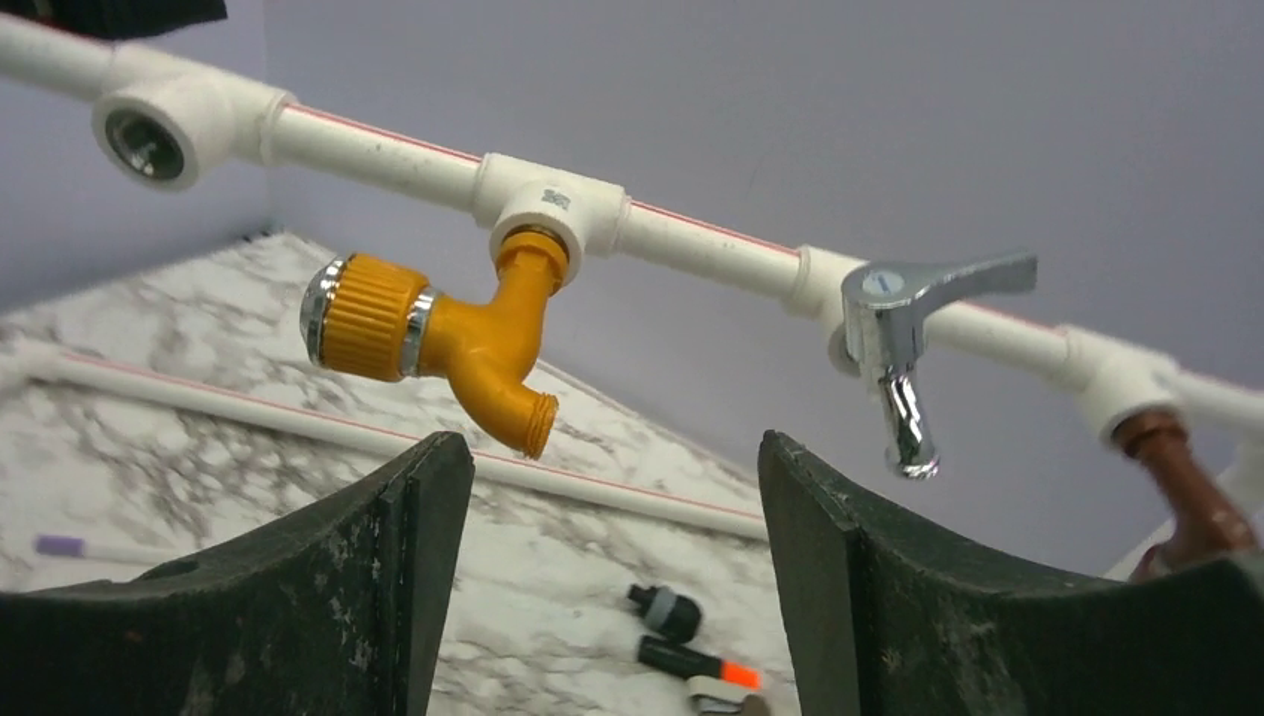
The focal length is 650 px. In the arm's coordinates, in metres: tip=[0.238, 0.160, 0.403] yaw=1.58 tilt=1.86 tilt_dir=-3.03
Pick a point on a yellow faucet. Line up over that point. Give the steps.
Yellow faucet: pixel (447, 336)
Spot straight below the gripper: below the picture
Offset right in the picture ≈ -0.048 m
Offset up in the picture ≈ 0.055 m
Picture right, in the arm's axes = (cos(yaw), sin(yaw)) = (cos(1.58), sin(1.58)) = (-0.009, 1.000)
Picture up, in the arm's axes = (-sin(yaw), cos(yaw)) = (-1.000, -0.009)
Move = offset right × picture right + offset up × picture up = -0.048 × (-0.009, 1.000) + 0.055 × (-1.000, -0.009) = (-0.055, -0.048) m
New position = tip + move = (0.238, 0.160) + (-0.055, -0.048) = (0.183, 0.112) m
Length of the move = √((-0.055)² + (-0.048)²) = 0.073 m
Already lined up (within 0.02 m)? 0.073 ≥ 0.02, so no
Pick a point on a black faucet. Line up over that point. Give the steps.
Black faucet: pixel (675, 616)
Spot straight below the gripper: below the picture
Offset right in the picture ≈ 0.154 m
Offset up in the picture ≈ 0.234 m
Picture right, in the arm's axes = (cos(yaw), sin(yaw)) = (cos(1.58), sin(1.58)) = (-0.009, 1.000)
Picture up, in the arm's axes = (-sin(yaw), cos(yaw)) = (-1.000, -0.009)
Move = offset right × picture right + offset up × picture up = 0.154 × (-0.009, 1.000) + 0.234 × (-1.000, -0.009) = (-0.235, 0.152) m
New position = tip + move = (0.238, 0.160) + (-0.235, 0.152) = (0.003, 0.312) m
Length of the move = √((-0.235)² + 0.152²) = 0.280 m
Already lined up (within 0.02 m)? 0.280 ≥ 0.02, so no
